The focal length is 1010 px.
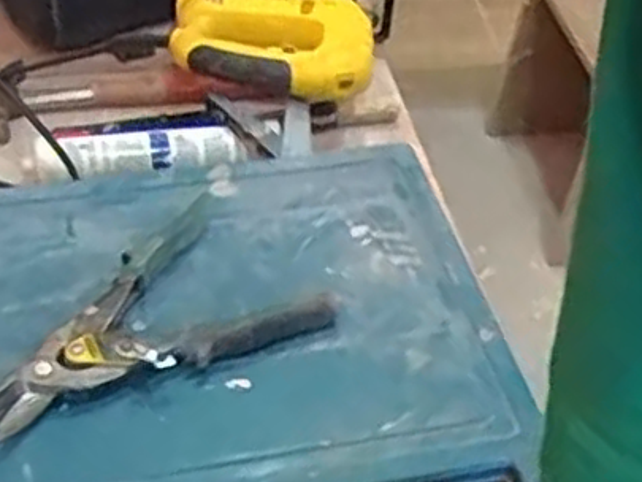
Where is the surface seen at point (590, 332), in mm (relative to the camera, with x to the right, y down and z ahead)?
(106, 37, 399)

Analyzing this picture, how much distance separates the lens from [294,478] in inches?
23.39

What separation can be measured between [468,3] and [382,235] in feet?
5.435

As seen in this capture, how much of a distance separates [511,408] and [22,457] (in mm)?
304

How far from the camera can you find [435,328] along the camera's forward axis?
0.687 metres

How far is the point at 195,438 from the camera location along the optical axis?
61.0 centimetres

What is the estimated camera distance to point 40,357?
61.9cm

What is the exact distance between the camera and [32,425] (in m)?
0.594

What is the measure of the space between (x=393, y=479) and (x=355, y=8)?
552 millimetres

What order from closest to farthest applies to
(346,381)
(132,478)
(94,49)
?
(132,478) → (346,381) → (94,49)

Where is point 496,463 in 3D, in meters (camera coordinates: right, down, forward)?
(0.108, 0.138, 0.615)

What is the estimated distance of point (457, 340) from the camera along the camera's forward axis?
0.679 meters

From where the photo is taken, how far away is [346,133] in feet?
3.331

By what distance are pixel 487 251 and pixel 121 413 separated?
1.182 meters

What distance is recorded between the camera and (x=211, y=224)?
0.739 m

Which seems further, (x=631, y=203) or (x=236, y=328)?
(x=236, y=328)

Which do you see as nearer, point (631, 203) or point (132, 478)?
point (631, 203)

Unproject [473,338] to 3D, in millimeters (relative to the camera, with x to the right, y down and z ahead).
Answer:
(102, 67, 680)

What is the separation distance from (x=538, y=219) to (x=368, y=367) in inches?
47.47

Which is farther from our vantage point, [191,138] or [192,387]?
[191,138]

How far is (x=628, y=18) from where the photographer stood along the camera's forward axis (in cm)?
35.6

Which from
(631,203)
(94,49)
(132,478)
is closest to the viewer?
(631,203)

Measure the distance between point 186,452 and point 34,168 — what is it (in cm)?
41.0
